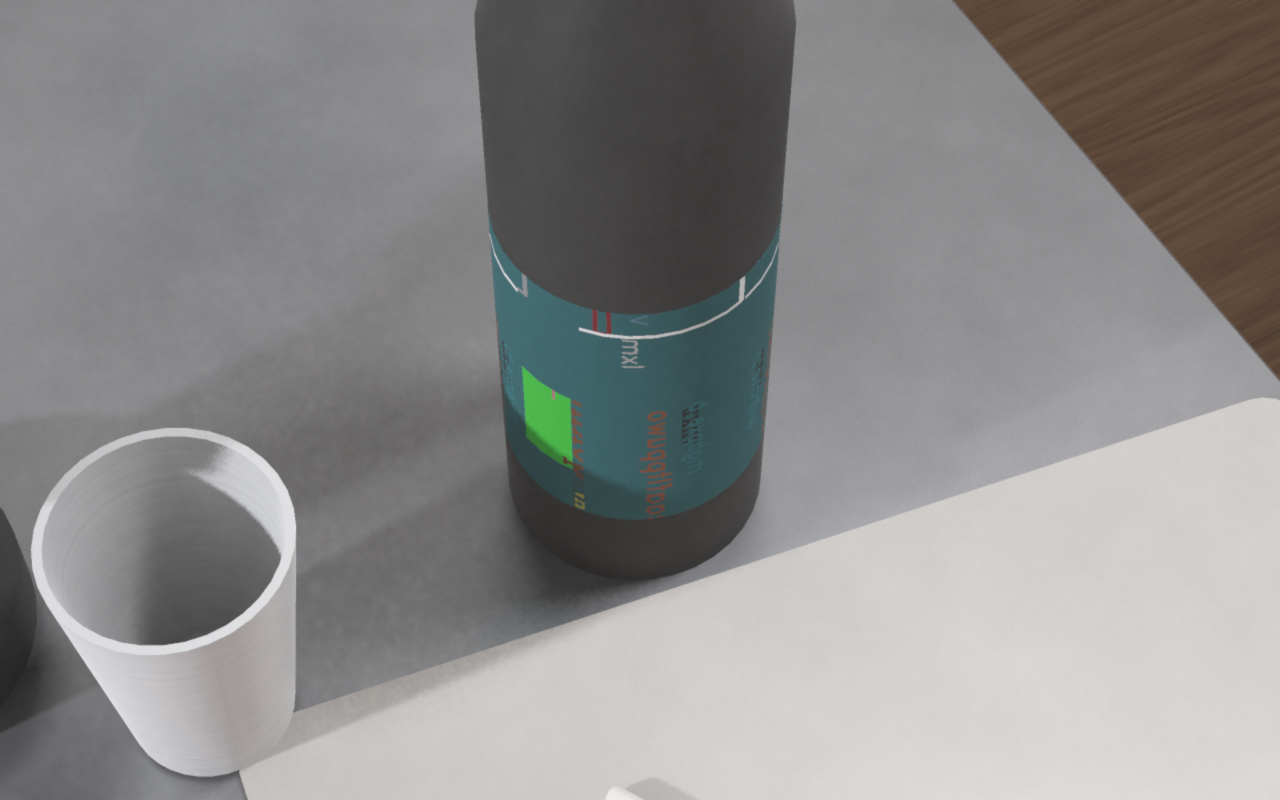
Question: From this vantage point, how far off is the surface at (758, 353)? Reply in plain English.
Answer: Depth: 80.3 cm.

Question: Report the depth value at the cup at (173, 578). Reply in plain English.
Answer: 83.3 cm or so.

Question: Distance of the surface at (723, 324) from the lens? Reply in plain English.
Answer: Approximately 76.6 cm.

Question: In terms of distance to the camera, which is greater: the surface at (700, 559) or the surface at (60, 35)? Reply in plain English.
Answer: The surface at (60, 35), I'd say.

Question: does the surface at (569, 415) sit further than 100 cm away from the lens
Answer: No

